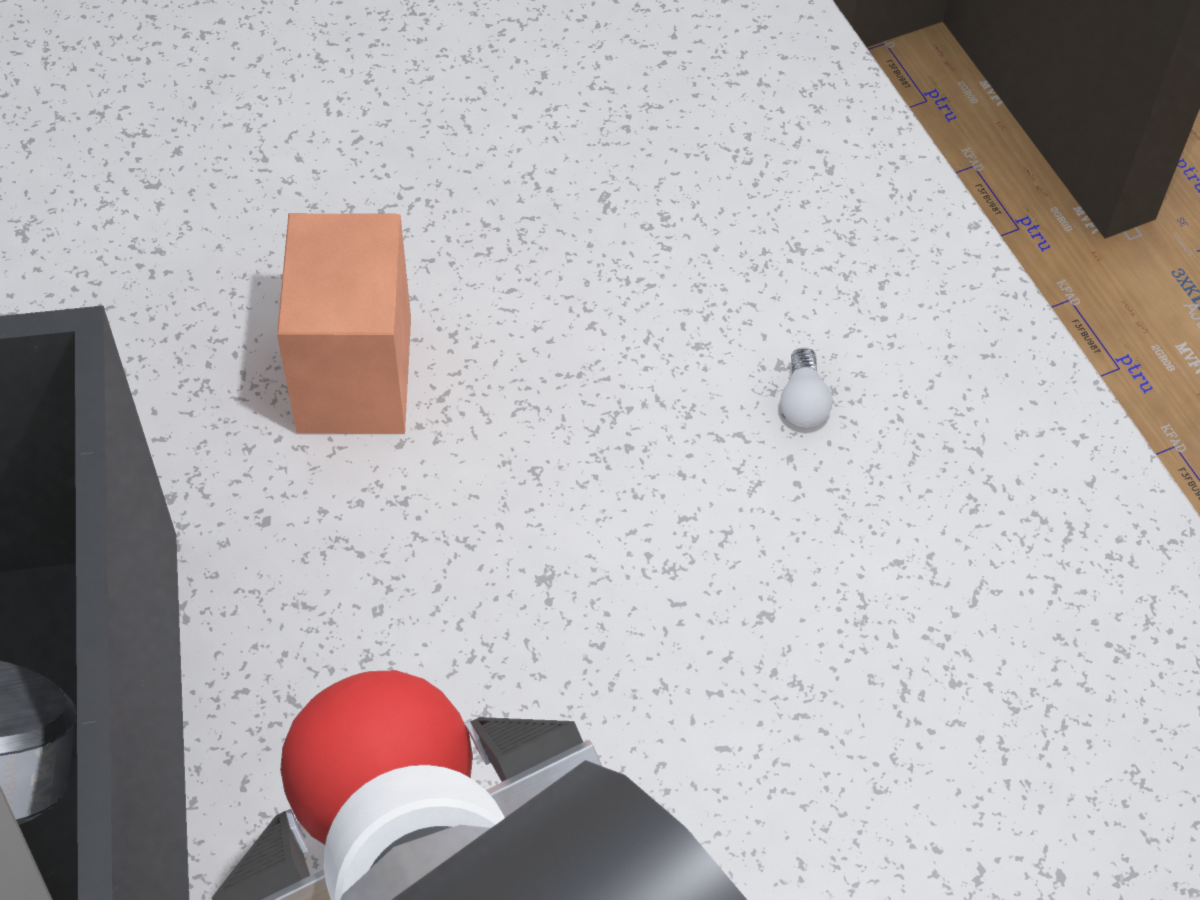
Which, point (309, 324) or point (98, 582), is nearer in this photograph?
point (98, 582)

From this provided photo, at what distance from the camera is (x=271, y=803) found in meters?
0.825

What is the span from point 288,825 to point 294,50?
0.494m

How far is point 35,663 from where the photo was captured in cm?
85.4

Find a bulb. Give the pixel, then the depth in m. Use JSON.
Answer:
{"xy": [805, 391], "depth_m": 0.911}

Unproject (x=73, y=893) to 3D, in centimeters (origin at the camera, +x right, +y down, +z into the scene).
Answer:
(-20.8, 17.6, 80.0)

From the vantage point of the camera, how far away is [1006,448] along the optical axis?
924mm

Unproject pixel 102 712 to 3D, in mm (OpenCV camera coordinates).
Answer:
(-163, 86, 660)

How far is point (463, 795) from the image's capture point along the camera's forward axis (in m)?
0.609

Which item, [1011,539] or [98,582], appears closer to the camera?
[98,582]

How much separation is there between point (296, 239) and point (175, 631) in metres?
0.177

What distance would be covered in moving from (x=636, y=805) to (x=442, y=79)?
0.636 metres

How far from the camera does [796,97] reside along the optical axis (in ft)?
3.399

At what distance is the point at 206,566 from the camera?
2.899 ft

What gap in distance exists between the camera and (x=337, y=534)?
893 millimetres

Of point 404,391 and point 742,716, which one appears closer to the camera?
point 742,716

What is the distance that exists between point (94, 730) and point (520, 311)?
364 millimetres

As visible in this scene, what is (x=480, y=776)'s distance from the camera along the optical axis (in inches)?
32.80
